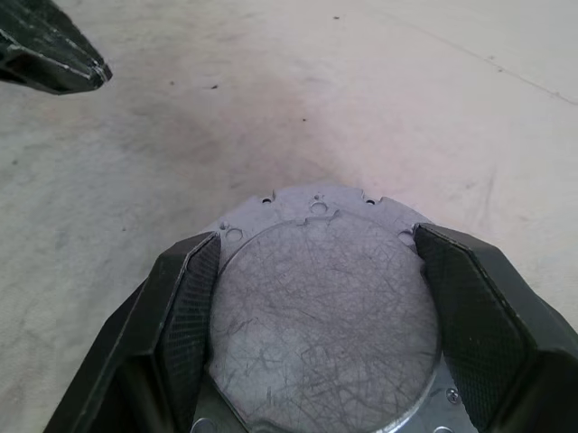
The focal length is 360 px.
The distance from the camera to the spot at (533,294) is 2.4 inches.
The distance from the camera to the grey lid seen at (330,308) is 3.3 inches.
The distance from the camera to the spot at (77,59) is 3.9 inches.
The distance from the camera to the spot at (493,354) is 2.5 inches.
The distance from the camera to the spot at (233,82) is 6.3 inches.
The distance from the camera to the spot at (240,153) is 4.8 inches.
